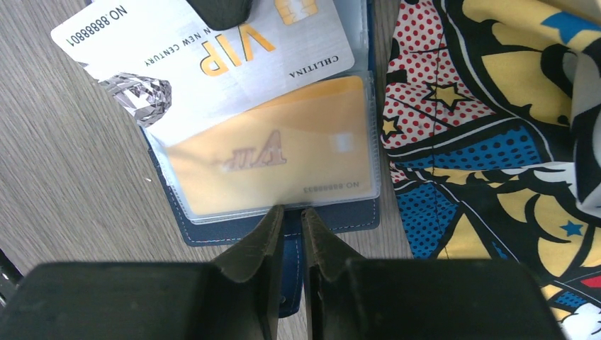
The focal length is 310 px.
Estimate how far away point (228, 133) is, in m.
0.128
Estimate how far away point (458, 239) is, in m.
0.156
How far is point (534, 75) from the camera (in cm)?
10.7
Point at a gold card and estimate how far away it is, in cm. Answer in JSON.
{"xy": [284, 155], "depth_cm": 13.2}
